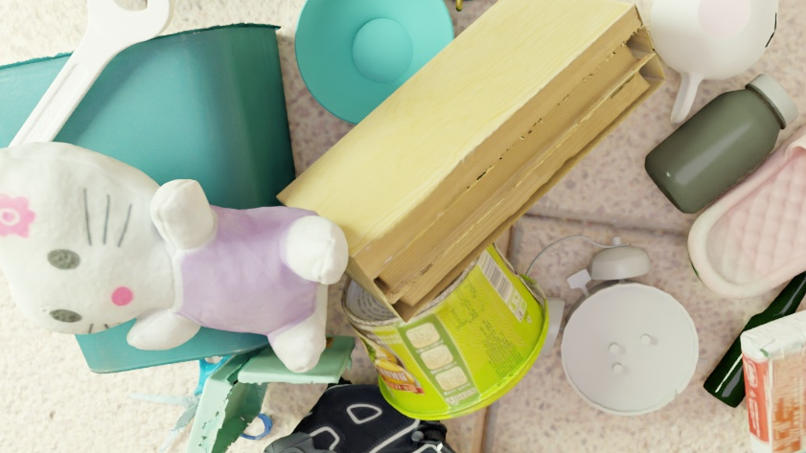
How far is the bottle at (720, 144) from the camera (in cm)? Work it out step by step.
Edges: (662, 192), (786, 92)
Actual size: about 12.2 cm
Size in the image = sqrt((786 - 662)^2 + (192 - 92)^2) = 159 px
Focal length: about 880 px
Depth = focal length * actual size / size in the image = 880 * 12.2 / 159 = 67.5 cm
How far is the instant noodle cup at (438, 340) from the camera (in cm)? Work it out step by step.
Edges: (364, 348), (547, 302)
Actual size: about 14.1 cm
Size in the image = sqrt((547 - 364)^2 + (348 - 302)^2) = 189 px
Depth = focal length * actual size / size in the image = 880 * 14.1 / 189 = 65.7 cm
